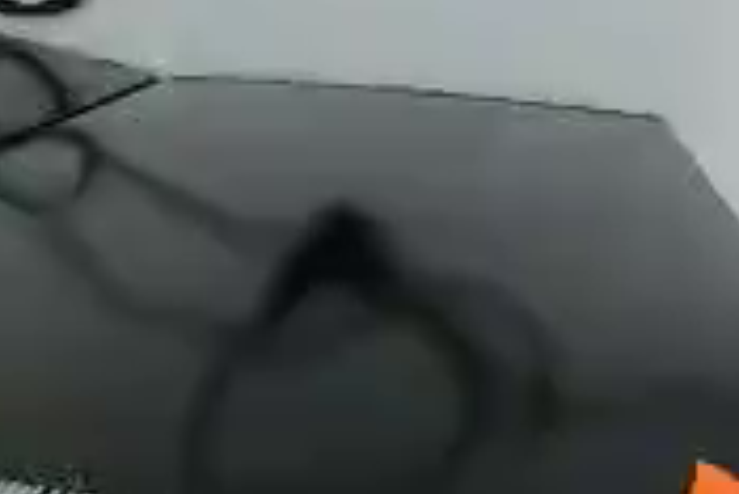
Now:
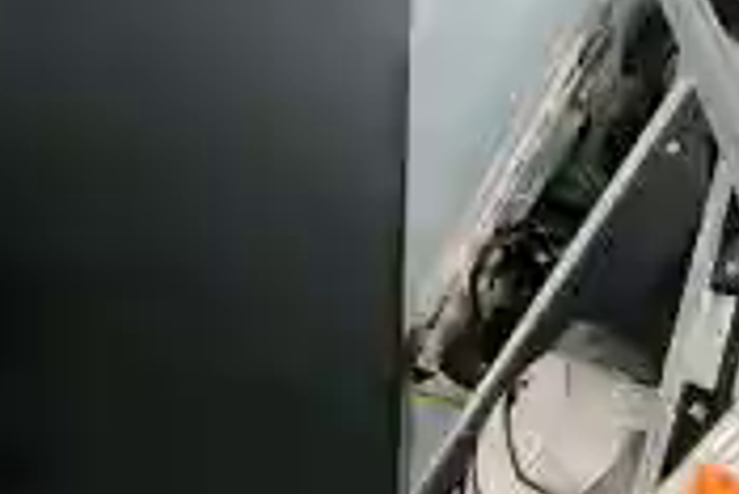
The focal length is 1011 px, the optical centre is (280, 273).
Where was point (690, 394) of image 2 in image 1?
out of view
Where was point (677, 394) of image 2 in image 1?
out of view
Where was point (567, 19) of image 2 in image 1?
out of view
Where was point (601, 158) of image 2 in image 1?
out of view
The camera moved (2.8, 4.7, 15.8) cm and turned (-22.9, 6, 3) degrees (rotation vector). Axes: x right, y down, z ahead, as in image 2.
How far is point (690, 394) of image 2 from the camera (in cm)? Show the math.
Same point in image 1: out of view, so can't triangulate
Depth ≈ 51.2 cm
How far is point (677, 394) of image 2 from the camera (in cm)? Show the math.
Same point in image 1: out of view, so can't triangulate
Depth ≈ 51.5 cm
